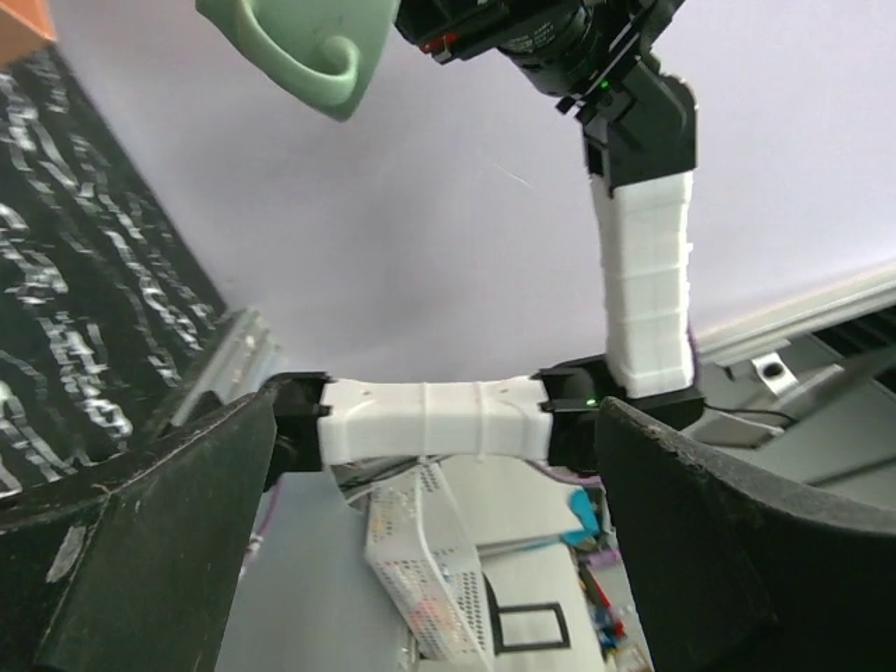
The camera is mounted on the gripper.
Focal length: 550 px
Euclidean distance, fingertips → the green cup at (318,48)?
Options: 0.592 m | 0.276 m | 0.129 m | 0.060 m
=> 0.129 m
